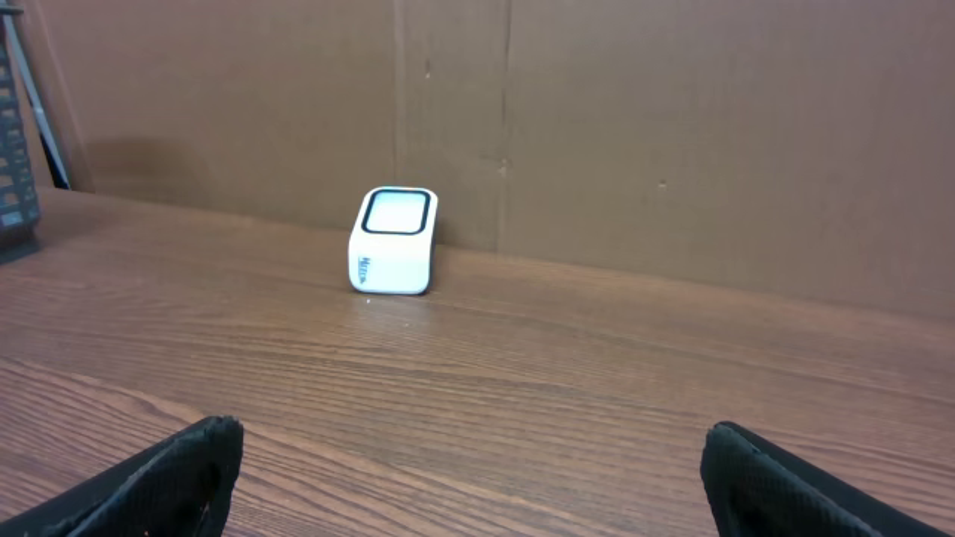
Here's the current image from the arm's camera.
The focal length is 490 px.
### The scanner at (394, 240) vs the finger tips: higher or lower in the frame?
Higher.

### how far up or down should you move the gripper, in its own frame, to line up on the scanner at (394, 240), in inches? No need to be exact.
Down 5 inches.

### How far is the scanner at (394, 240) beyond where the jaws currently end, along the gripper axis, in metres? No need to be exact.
0.41 metres.

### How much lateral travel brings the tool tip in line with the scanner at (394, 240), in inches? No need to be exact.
Left 3 inches.

